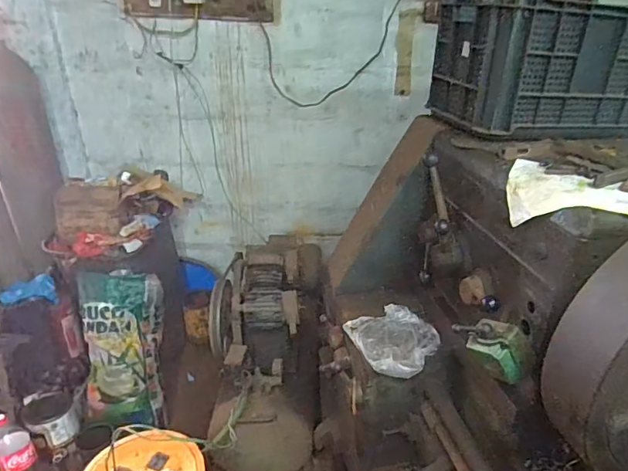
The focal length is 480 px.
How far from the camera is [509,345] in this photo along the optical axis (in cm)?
79.7

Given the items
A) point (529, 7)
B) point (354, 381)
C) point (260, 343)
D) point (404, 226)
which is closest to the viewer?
point (529, 7)

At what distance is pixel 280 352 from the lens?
4.904 feet

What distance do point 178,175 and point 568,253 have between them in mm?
1734

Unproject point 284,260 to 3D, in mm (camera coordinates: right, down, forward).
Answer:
(-92, 87, 1618)

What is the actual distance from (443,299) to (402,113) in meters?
1.105

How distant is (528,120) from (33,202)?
6.121 feet

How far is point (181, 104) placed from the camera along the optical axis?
2007mm

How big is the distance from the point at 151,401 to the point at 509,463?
4.406 ft

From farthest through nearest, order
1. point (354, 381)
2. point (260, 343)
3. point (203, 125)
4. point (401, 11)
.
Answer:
point (203, 125) → point (401, 11) → point (260, 343) → point (354, 381)

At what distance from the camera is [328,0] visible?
1.859 meters

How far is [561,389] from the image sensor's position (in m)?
0.679

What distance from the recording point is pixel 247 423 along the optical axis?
1.417 metres

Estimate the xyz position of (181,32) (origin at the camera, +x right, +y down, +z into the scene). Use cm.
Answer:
(-49.3, -77.0, 190.7)

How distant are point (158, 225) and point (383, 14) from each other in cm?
122.0

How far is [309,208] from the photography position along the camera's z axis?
2.232 meters

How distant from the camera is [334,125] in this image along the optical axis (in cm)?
203.9

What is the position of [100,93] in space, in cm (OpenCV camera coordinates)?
(-86.1, -57.7, 206.4)

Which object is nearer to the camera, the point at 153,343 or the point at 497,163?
the point at 497,163

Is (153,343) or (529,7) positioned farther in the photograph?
(153,343)

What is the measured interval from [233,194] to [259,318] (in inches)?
33.76

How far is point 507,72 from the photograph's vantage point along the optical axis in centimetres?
99.0

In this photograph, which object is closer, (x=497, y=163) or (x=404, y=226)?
(x=497, y=163)
